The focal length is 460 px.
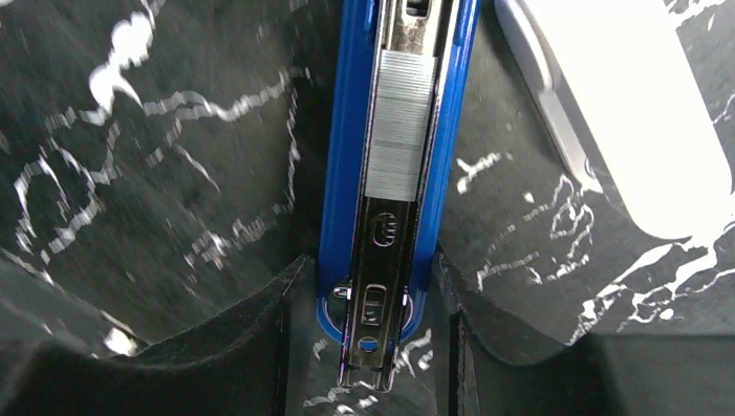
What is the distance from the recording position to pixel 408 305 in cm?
13.3

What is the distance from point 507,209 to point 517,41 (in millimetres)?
52

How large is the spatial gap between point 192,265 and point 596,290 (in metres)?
0.14

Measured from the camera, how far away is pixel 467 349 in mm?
72

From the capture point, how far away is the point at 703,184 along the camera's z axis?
0.300 feet

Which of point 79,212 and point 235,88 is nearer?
point 235,88

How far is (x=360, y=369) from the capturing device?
135mm

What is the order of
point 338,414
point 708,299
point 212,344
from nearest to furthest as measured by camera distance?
point 212,344
point 708,299
point 338,414

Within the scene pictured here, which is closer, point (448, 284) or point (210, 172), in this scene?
point (448, 284)

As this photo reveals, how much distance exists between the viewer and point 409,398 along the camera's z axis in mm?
180

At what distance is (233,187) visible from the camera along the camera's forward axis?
143mm

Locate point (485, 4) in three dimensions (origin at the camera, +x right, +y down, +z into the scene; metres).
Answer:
(0.031, -0.052, 0.115)

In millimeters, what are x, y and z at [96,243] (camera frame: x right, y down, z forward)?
(-89, 12, 156)

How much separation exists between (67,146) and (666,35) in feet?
0.52

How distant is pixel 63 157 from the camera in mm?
142

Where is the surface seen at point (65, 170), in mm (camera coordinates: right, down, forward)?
(-92, -11, 144)

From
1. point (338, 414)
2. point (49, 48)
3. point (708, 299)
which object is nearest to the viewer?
point (49, 48)

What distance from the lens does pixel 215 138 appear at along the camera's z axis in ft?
0.45

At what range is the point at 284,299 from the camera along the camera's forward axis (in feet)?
0.34

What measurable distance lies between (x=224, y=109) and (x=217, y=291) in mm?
65

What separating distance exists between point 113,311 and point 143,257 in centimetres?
2.9

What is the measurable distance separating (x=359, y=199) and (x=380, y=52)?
1.33 inches

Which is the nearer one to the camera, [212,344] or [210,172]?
[212,344]
